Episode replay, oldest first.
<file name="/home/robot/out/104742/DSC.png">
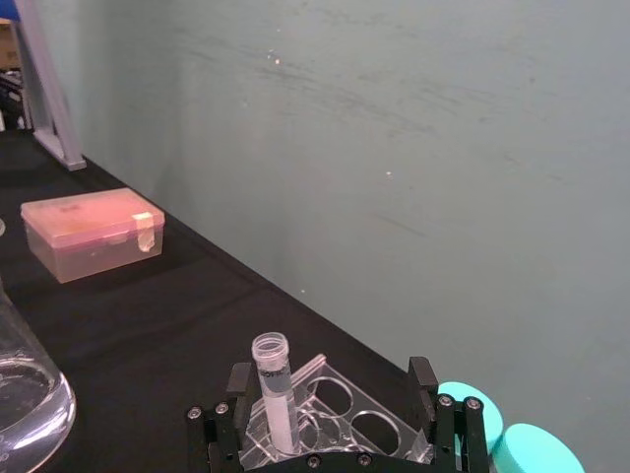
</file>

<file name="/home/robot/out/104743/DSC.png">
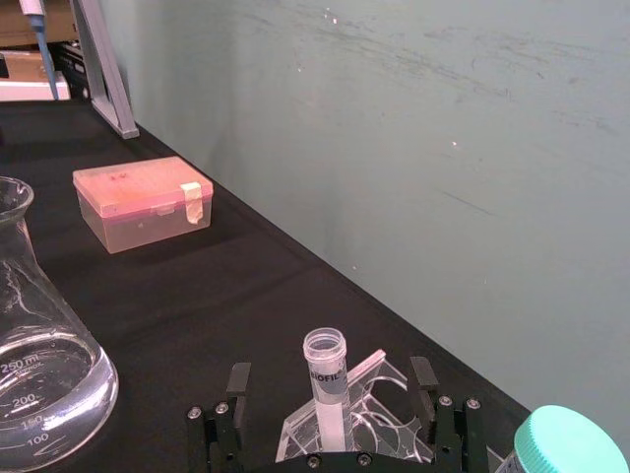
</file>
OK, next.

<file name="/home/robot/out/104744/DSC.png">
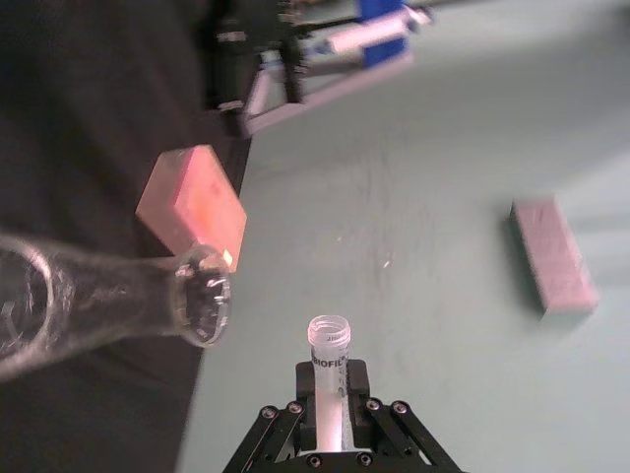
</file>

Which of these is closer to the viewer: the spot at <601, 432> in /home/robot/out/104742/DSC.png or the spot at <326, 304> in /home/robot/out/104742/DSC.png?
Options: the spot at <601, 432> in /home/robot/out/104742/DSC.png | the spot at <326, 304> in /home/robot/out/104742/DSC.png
the spot at <601, 432> in /home/robot/out/104742/DSC.png

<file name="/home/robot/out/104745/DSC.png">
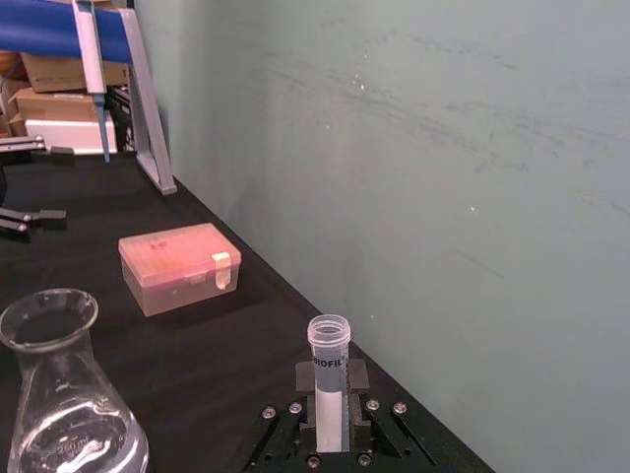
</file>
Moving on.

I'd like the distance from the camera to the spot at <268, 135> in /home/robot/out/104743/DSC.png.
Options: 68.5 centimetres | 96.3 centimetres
96.3 centimetres

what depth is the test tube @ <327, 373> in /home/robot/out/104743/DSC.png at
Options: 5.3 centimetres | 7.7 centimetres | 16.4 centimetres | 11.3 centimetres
16.4 centimetres

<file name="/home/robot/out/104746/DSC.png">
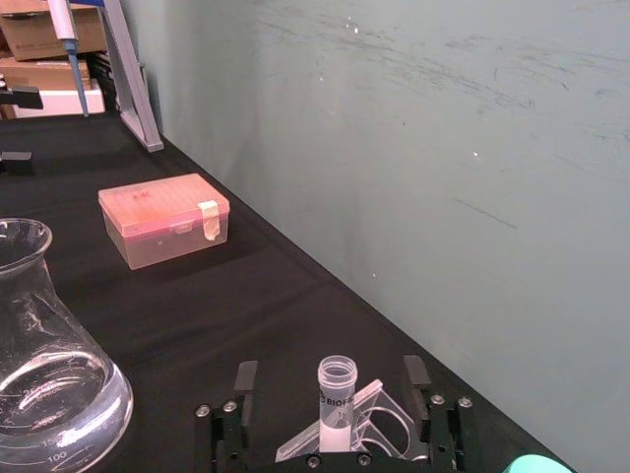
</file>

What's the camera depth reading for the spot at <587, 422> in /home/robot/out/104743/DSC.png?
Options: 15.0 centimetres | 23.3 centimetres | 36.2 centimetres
15.0 centimetres

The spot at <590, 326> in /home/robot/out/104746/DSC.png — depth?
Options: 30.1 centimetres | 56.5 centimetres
56.5 centimetres

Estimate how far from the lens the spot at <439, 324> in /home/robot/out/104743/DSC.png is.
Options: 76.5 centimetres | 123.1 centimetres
76.5 centimetres

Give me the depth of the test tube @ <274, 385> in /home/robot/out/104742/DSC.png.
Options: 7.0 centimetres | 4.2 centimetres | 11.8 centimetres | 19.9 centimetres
19.9 centimetres

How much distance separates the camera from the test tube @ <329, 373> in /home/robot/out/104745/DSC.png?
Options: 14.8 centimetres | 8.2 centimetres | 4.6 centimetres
14.8 centimetres

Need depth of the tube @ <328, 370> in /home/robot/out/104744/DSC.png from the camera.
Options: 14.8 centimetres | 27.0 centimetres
14.8 centimetres

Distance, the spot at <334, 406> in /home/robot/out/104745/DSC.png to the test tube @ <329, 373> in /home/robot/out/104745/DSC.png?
1.4 centimetres

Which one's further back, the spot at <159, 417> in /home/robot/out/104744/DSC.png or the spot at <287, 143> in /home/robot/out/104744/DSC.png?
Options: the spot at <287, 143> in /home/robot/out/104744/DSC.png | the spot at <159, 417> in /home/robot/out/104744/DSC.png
the spot at <287, 143> in /home/robot/out/104744/DSC.png

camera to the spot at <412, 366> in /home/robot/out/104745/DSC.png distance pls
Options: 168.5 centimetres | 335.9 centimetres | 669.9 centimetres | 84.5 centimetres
84.5 centimetres

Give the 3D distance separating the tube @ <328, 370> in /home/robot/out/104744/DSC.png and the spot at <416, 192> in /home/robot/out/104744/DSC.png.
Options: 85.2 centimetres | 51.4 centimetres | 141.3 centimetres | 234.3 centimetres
85.2 centimetres

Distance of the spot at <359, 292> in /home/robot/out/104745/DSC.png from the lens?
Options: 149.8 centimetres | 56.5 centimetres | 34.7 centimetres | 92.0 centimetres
92.0 centimetres

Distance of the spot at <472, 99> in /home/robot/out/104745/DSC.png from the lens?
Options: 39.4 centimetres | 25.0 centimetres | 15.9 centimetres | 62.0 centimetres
62.0 centimetres

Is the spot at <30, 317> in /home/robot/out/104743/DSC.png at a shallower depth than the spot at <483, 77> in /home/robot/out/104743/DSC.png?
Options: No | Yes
Yes

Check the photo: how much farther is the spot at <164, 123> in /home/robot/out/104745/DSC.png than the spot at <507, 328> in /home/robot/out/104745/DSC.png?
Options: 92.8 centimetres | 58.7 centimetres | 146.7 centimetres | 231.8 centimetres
92.8 centimetres

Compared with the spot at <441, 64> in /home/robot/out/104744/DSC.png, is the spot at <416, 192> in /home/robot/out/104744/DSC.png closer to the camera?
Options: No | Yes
Yes

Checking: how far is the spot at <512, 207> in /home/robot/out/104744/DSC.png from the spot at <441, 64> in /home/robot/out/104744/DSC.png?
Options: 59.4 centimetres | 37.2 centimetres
59.4 centimetres

